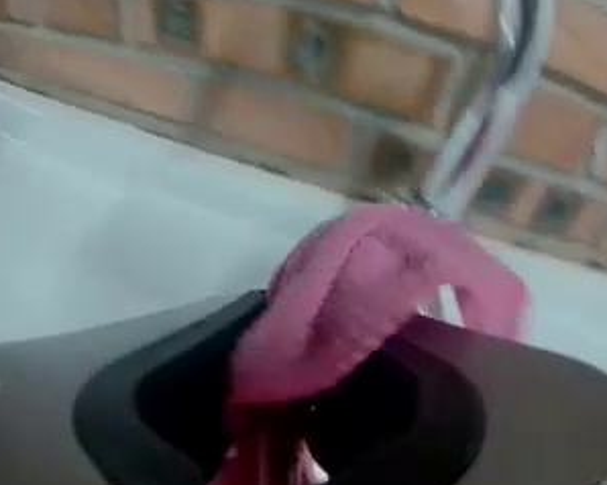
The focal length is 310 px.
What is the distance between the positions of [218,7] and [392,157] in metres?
0.159

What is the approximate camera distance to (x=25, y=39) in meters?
0.190

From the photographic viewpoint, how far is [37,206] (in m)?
0.214

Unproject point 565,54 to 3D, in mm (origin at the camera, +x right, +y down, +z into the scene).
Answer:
(163, -101, 131)

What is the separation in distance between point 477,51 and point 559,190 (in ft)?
0.446

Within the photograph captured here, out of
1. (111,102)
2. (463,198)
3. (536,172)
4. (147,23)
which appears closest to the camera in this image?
(463,198)

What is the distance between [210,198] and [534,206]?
0.857 ft

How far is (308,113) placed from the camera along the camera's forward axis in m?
0.199

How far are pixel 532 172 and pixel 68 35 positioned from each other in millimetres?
397

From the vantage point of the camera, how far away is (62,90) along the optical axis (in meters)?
0.228

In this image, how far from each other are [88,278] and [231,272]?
10.8 centimetres

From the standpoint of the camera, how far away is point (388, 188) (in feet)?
0.766

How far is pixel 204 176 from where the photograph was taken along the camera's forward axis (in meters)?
0.240

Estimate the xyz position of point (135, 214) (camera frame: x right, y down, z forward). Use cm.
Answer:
(-13.3, -1.6, 22.8)

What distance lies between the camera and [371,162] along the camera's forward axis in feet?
0.717

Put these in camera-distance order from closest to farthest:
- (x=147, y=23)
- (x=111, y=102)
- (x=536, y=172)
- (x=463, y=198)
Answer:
(x=463, y=198) → (x=147, y=23) → (x=536, y=172) → (x=111, y=102)

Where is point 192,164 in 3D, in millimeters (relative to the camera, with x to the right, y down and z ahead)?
(-93, -62, 241)

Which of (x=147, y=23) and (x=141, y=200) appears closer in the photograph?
(x=147, y=23)

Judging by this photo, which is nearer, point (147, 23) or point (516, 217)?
point (147, 23)

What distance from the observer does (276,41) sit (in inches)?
6.45

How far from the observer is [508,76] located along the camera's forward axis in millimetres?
93

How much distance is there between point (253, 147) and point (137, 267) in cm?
12.7

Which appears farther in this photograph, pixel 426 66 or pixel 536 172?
pixel 536 172
